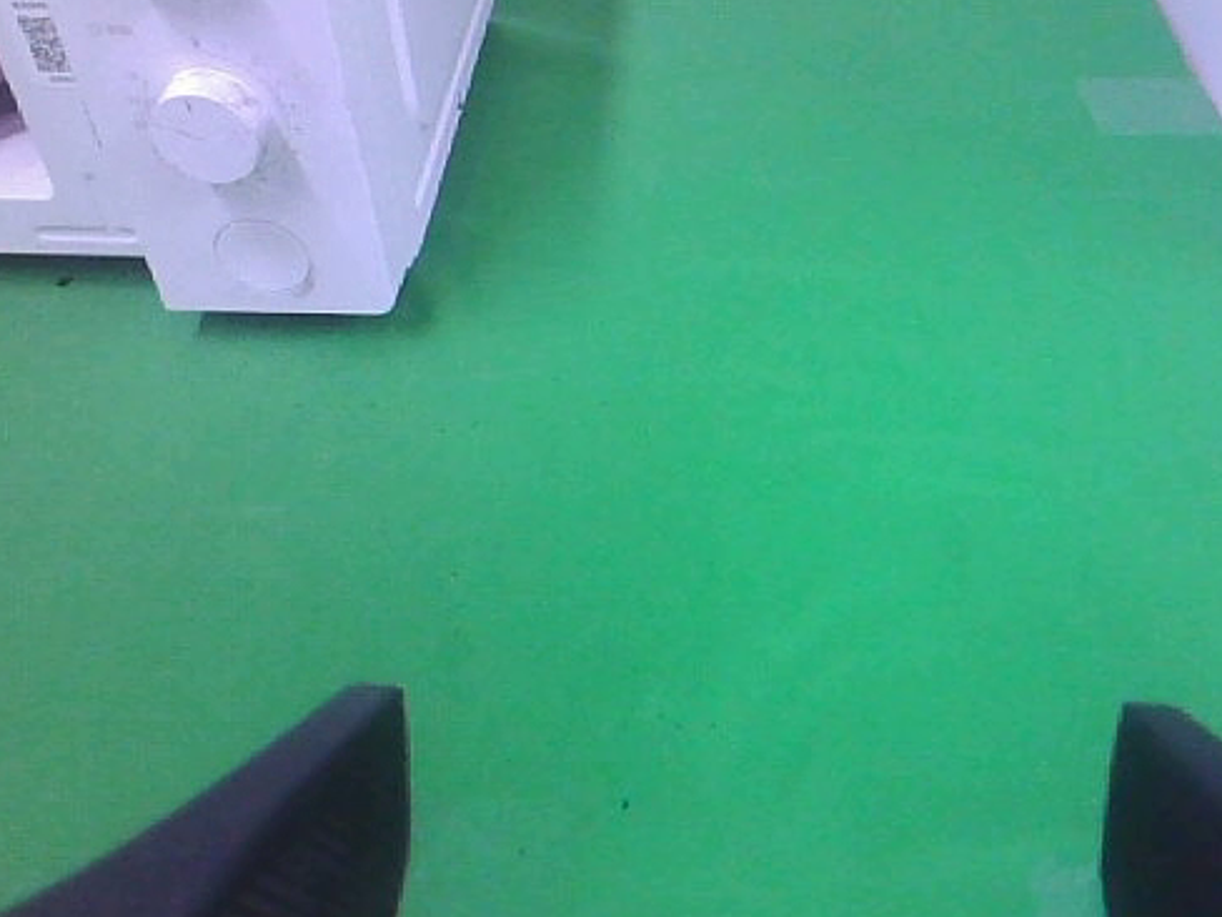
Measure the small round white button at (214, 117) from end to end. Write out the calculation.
True span ≈ 3.9 cm
Edges: (186, 174), (234, 77)
Span in the image = √((234 - 186)² + (174 - 77)²) = 108 px
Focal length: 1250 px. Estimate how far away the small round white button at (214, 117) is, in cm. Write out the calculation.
Depth = focal length × true span / span in the image = 1250 × 3.9 / 108 = 45.1 cm
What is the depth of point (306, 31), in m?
0.424
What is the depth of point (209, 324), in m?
0.529
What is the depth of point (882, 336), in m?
0.542
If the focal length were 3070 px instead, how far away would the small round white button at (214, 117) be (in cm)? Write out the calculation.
Depth = focal length × true span / span in the image = 3070 × 3.9 / 108 = 110.9 cm
